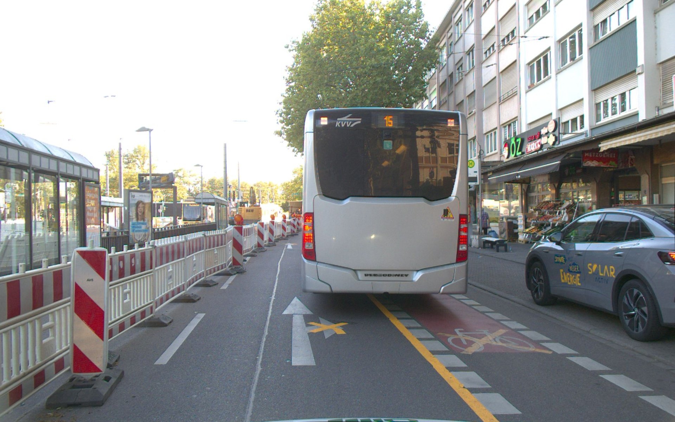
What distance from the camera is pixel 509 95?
1213 inches

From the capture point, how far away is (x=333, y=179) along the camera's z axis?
26.8 ft

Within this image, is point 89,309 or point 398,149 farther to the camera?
point 398,149

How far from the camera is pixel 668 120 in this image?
524 inches

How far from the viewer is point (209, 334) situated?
7208mm

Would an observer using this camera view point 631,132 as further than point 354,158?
Yes

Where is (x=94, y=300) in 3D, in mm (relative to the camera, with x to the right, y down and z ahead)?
(-2126, 755, 4849)

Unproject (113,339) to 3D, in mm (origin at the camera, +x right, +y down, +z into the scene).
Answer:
(-1981, 1086, 4899)

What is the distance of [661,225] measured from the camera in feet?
22.7

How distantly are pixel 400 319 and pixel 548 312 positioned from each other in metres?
2.60

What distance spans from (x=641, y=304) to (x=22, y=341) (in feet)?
21.9

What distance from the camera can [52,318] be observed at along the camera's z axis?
15.5 feet

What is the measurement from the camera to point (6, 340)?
3.92m

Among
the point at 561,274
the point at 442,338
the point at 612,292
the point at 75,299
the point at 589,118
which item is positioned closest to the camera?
the point at 75,299

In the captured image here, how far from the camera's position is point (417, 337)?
280 inches

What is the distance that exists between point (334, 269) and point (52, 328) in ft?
13.6

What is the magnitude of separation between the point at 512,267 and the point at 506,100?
17177 mm

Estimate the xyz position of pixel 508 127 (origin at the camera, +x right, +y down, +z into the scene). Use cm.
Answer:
(910, -422, 3125)

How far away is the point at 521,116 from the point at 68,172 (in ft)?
73.1

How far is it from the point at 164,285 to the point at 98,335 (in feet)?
11.8

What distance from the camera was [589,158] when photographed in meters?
18.4

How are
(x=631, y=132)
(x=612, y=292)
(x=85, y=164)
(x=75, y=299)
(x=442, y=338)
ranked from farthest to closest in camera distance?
(x=631, y=132)
(x=85, y=164)
(x=612, y=292)
(x=442, y=338)
(x=75, y=299)
